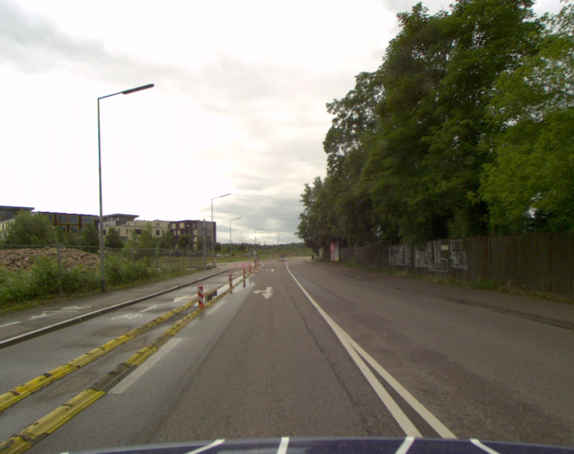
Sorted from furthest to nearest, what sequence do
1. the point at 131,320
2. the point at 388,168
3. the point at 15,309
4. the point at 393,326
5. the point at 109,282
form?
1. the point at 109,282
2. the point at 388,168
3. the point at 15,309
4. the point at 131,320
5. the point at 393,326

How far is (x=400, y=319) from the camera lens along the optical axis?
9.38 metres

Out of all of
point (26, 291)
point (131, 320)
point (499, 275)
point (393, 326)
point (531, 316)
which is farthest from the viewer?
point (499, 275)

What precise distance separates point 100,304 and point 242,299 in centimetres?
498

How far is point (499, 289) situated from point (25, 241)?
63.0m

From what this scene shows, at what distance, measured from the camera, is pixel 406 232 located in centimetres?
2204

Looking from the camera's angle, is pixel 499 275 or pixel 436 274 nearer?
pixel 499 275

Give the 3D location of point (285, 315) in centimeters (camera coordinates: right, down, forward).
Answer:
(-4, 248, 1019)

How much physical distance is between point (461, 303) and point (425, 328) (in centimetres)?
408

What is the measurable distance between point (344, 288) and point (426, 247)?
16.9 feet

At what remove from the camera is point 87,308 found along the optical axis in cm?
1177

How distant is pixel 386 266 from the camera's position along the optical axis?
26.4 m

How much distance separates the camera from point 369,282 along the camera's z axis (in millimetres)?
20408

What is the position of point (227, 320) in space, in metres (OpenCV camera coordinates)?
(-1.59, 2.50, 9.62)

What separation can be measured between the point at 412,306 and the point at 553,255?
4469 millimetres

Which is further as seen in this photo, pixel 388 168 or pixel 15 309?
pixel 388 168

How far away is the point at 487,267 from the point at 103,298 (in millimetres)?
15242

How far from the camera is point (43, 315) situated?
10.6 meters

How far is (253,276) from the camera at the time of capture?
28209mm

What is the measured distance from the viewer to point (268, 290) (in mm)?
17356

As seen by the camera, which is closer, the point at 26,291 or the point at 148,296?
the point at 26,291

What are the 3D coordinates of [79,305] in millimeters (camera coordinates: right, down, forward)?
(-7218, 2738, 12660)

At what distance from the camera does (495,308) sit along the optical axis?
10.5 meters
